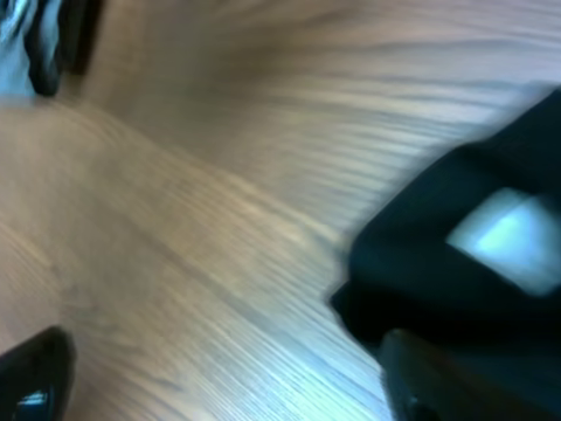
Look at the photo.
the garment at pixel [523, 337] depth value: 172 millimeters
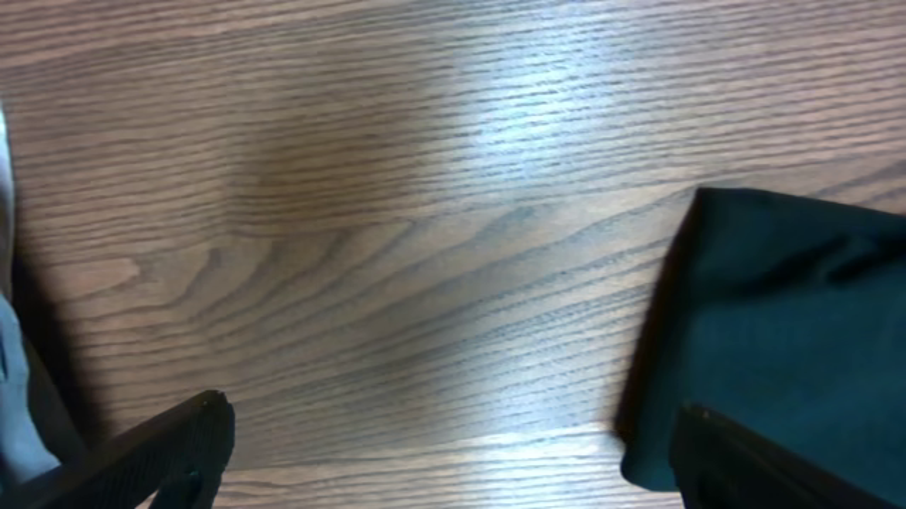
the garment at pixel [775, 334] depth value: 225 millimeters
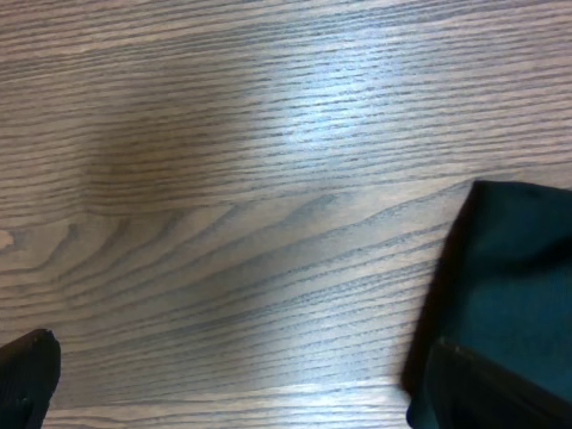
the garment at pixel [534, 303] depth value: 220 millimeters
